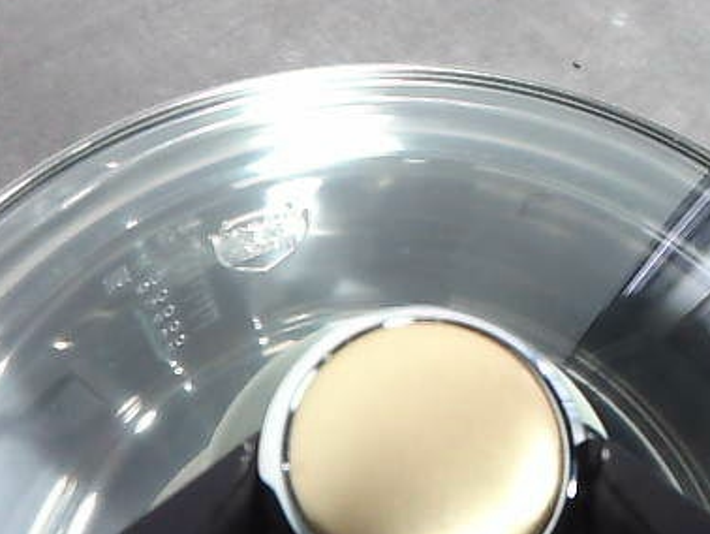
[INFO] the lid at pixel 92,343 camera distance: 183 millimetres
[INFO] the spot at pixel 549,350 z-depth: 194 millimetres
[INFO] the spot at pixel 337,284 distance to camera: 197 millimetres
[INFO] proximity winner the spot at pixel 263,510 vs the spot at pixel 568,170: the spot at pixel 263,510
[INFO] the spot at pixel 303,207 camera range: 194 millimetres
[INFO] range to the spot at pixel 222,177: 190 millimetres
